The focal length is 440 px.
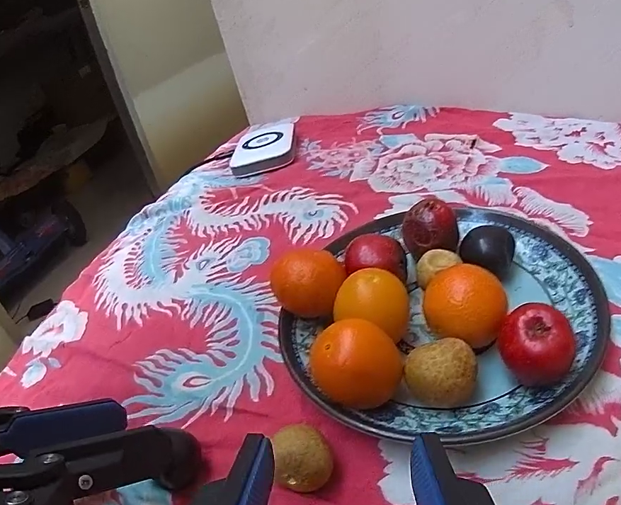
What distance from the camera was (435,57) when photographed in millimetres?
396

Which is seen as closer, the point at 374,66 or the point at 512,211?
the point at 512,211

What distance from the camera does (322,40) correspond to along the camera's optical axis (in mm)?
431

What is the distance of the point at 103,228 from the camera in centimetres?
180.7

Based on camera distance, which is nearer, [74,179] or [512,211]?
[512,211]

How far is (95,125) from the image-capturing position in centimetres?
268.2

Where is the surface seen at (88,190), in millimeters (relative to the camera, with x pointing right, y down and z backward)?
(-1318, -415, -2358)

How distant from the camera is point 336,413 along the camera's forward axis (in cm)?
14.7

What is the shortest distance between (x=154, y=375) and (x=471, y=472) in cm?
16.0

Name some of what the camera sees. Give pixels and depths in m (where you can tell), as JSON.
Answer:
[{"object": "tan round fruit", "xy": [302, 457], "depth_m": 0.131}, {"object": "plum", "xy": [185, 460], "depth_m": 0.147}, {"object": "cable", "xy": [211, 159]}, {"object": "blue patterned plate", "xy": [585, 282], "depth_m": 0.170}]

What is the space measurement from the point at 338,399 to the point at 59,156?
290.4 cm

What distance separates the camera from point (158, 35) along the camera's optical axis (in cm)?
139.8

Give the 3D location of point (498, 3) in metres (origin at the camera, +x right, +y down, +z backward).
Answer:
(0.165, -0.244, -0.335)

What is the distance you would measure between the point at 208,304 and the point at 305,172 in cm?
16.7

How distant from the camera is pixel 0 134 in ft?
8.586

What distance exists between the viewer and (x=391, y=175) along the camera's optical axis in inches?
12.66

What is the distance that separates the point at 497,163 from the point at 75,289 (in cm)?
34.5

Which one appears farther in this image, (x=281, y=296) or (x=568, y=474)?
(x=281, y=296)
